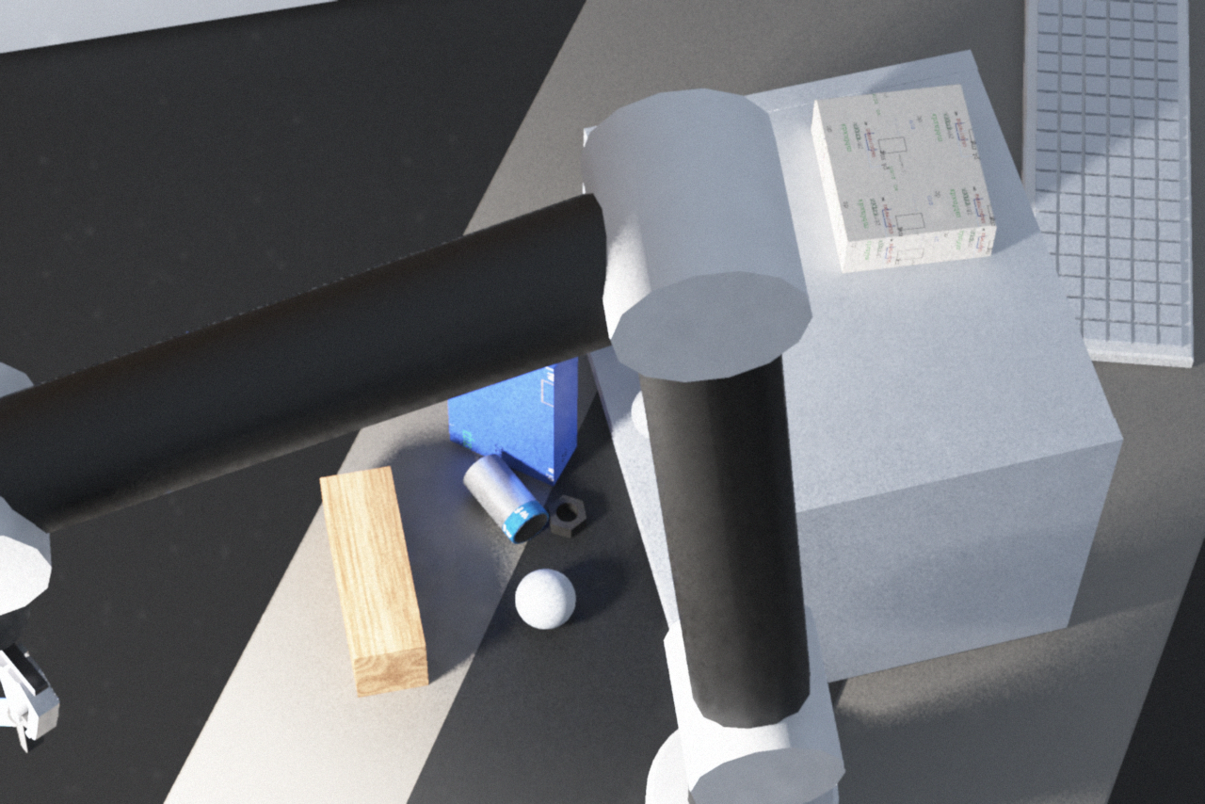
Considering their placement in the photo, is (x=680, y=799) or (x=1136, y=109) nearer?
(x=680, y=799)

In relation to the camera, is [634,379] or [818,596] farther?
[634,379]

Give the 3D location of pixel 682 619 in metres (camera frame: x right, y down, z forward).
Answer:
(0.049, 0.132, 1.978)

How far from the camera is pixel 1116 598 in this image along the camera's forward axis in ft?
7.75

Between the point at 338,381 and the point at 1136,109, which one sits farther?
the point at 1136,109

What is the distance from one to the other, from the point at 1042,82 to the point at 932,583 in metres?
0.53

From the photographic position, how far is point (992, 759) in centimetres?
229.7

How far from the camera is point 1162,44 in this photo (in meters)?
2.60

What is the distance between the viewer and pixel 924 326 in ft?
7.08

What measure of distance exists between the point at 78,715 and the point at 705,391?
1438 millimetres

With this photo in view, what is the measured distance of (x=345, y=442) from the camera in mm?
3143

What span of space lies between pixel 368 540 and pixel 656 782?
268mm

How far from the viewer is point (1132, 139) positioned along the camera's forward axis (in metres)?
2.55

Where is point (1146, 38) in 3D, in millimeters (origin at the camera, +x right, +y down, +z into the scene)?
(432, -289, 2600)

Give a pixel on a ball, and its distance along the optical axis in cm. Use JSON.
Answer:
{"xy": [545, 599], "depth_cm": 230.9}

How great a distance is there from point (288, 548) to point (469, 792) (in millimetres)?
842

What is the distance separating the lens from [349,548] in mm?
2306

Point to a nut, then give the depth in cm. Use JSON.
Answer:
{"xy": [569, 506], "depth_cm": 238.5}

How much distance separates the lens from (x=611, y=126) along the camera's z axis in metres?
1.62
